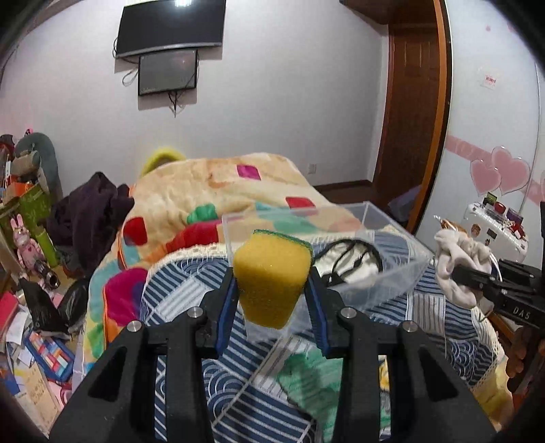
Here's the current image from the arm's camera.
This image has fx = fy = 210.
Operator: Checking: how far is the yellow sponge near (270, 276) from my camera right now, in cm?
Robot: approximately 9.8 cm
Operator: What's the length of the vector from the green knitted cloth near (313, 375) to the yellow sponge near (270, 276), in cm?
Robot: approximately 11.6 cm
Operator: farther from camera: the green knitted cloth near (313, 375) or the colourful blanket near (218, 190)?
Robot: the colourful blanket
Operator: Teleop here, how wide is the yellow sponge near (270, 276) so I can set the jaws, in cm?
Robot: approximately 3.7 cm
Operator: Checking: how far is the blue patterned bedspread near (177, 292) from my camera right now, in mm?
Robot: approximately 242 mm
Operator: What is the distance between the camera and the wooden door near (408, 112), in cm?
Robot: approximately 153.9 cm
